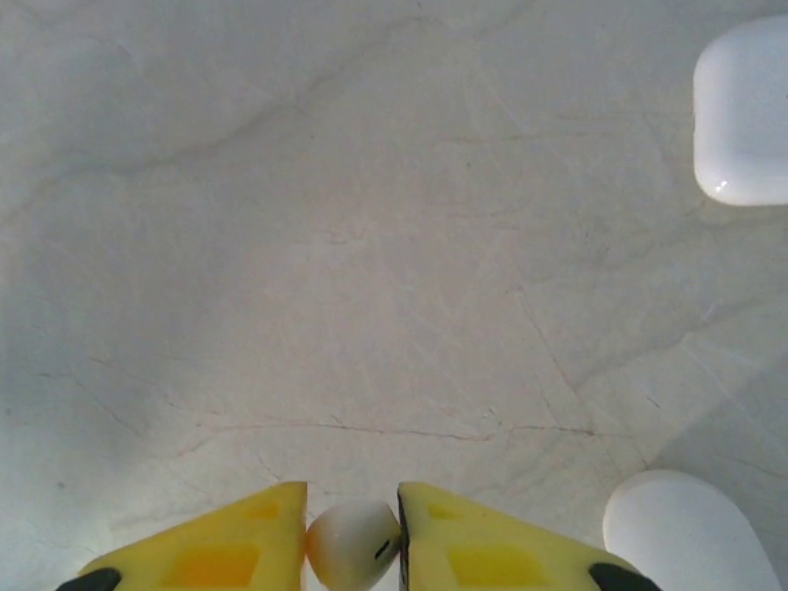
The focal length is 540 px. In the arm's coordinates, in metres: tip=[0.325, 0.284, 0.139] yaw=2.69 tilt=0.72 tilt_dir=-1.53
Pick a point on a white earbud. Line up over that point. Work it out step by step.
White earbud: pixel (351, 542)
Going straight down, the gripper lands at: (353, 511)
Error right in the picture ≈ 0.002 m
Error up in the picture ≈ -0.004 m
Picture right, in the arm's axes = (cos(yaw), sin(yaw)) = (cos(2.69), sin(2.69)) = (-0.900, 0.436)
Picture up, in the arm's axes = (-sin(yaw), cos(yaw)) = (-0.436, -0.900)
Move = error right × picture right + error up × picture up = 0.002 × (-0.900, 0.436) + (-0.004) × (-0.436, -0.900) = (0.000, 0.004) m
New position = tip + move = (0.325, 0.284) + (0.000, 0.004) = (0.325, 0.288) m
Length of the move = √(0.000² + 0.004²) = 0.004 m
Lined up before the move (within 0.02 m)? 0.004 < 0.02, so yes
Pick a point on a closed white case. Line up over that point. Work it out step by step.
Closed white case: pixel (747, 109)
Going straight down, the gripper lands at: (353, 511)
Error right in the picture ≈ 0.092 m
Error up in the picture ≈ 0.106 m
Picture right, in the arm's axes = (cos(yaw), sin(yaw)) = (cos(2.69), sin(2.69)) = (-0.900, 0.436)
Picture up, in the arm's axes = (-sin(yaw), cos(yaw)) = (-0.436, -0.900)
Move = error right × picture right + error up × picture up = 0.092 × (-0.900, 0.436) + 0.106 × (-0.436, -0.900) = (-0.129, -0.055) m
New position = tip + move = (0.325, 0.284) + (-0.129, -0.055) = (0.196, 0.229) m
Length of the move = √((-0.129)² + (-0.055)²) = 0.140 m
Lined up before the move (within 0.02 m)? 0.140 ≥ 0.02, so no
